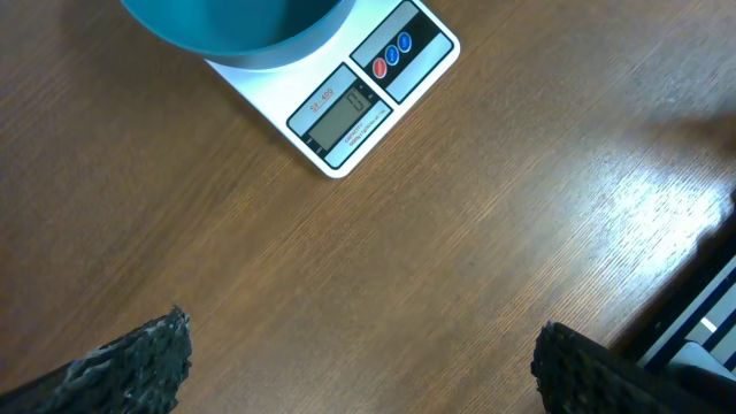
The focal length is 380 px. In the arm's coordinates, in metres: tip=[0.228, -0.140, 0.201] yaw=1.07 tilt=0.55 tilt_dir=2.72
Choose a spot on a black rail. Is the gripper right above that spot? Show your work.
Black rail: pixel (702, 311)
Going straight down, the gripper lands at: (379, 272)
Offset right in the picture ≈ 0.247 m
Offset up in the picture ≈ -0.027 m
Picture right, in the arm's axes = (cos(yaw), sin(yaw)) = (cos(1.07), sin(1.07)) = (0.480, 0.877)
Picture up, in the arm's axes = (-sin(yaw), cos(yaw)) = (-0.877, 0.480)
Move = offset right × picture right + offset up × picture up = 0.247 × (0.480, 0.877) + (-0.027) × (-0.877, 0.480) = (0.142, 0.204) m
Goal = tip + move = (0.228, -0.140) + (0.142, 0.204) = (0.370, 0.064) m
Length of the move = √(0.142² + 0.204²) = 0.249 m
Lined up (within 0.02 m)? 0.249 ≥ 0.02, so no
